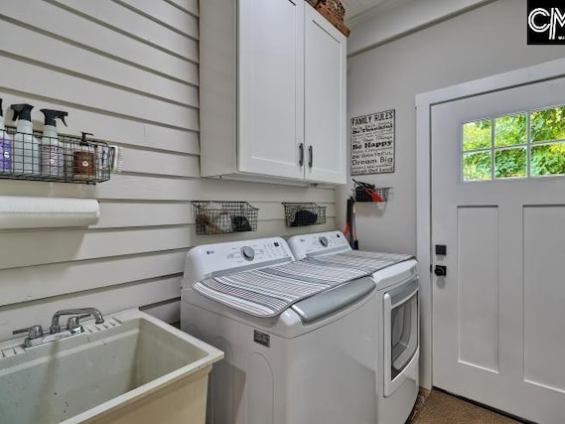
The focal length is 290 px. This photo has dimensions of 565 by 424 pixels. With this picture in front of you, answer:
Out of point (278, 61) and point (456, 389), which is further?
point (456, 389)

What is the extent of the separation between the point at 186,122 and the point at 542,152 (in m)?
2.04

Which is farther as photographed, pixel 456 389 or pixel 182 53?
pixel 456 389

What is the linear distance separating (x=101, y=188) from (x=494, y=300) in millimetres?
2286

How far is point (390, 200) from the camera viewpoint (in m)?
2.26

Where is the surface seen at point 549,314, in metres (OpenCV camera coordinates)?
(1.54, 0.59, 1.64)

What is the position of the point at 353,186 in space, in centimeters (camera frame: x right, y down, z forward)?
(61, -22, 247)

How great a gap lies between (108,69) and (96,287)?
3.13 feet

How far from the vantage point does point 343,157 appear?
214 centimetres

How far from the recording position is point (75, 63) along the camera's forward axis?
1.24 m

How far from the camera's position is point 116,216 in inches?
53.3

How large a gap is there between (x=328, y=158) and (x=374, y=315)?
1056 mm

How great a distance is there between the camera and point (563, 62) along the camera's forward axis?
158 centimetres

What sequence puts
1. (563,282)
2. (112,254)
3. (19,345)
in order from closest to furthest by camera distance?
(19,345) → (112,254) → (563,282)

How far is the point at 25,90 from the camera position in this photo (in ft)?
3.68

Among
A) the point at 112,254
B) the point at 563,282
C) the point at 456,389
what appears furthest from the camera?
the point at 456,389

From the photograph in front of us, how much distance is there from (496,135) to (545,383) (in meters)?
1.51

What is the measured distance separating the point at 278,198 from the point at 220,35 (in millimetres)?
1034

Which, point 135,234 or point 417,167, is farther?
point 417,167

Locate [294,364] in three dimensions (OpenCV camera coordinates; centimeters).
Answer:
(4, 52, 99)

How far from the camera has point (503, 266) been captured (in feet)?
5.84

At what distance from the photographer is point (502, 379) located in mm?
1789

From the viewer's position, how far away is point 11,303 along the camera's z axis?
1108 mm
